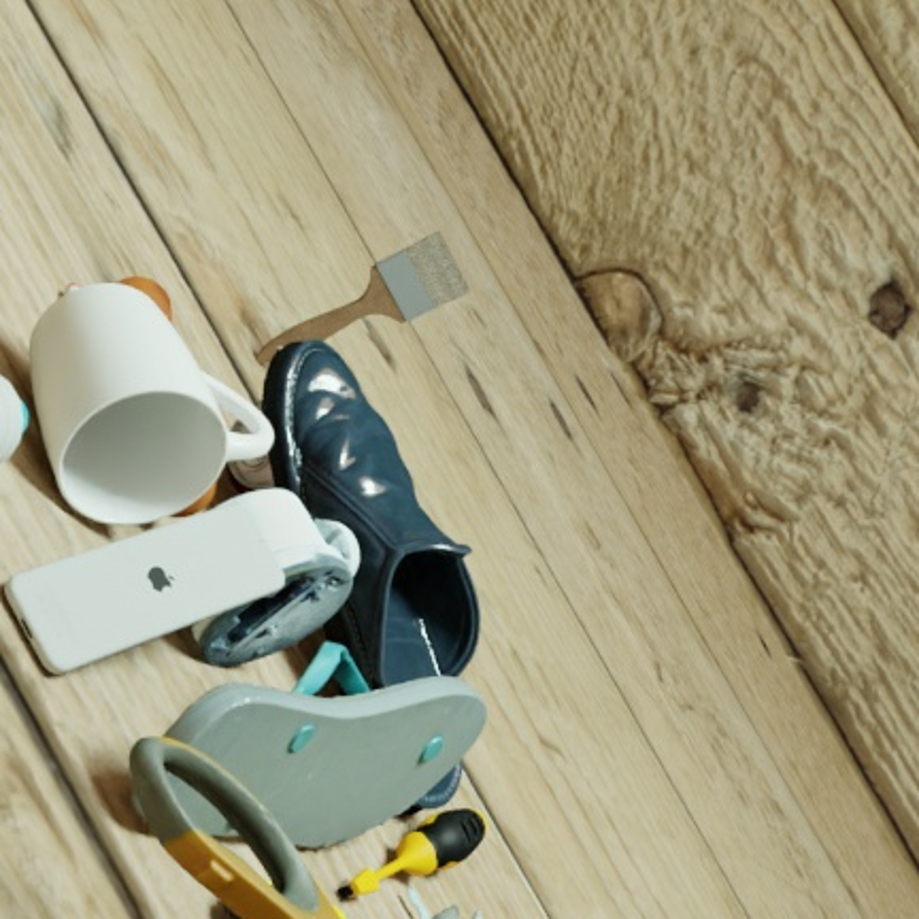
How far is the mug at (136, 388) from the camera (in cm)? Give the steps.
Edge pixels: (44, 311), (201, 504)
True size across the view ~ 11.7 cm
Size in pixels = sqrt((201 - 44)**2 + (504 - 311)**2) = 249 px
Focal length ~ 1950 px
Depth = focal length * true size / size in pixels = 1950 * 11.7 / 249 = 91.6 cm
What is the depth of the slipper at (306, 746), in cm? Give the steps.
Edge pixels: (180, 809), (477, 692)
True size across the view ~ 14.6 cm
Size in pixels = sqrt((477 - 180)**2 + (809 - 692)**2) = 319 px
Depth = focal length * true size / size in pixels = 1950 * 14.6 / 319 = 89.2 cm
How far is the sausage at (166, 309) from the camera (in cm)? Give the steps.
Edge pixels: (140, 275), (200, 510)
True size across the view ~ 12.4 cm
Size in pixels = sqrt((200 - 140)**2 + (510 - 275)**2) = 243 px
Depth = focal length * true size / size in pixels = 1950 * 12.4 / 243 = 99.5 cm
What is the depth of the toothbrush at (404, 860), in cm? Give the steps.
Edge pixels: (340, 896), (485, 818)
True size across the view ~ 8.6 cm
Size in pixels = sqrt((485 - 340)**2 + (896 - 818)**2) = 165 px
Depth = focal length * true size / size in pixels = 1950 * 8.6 / 165 = 101.6 cm
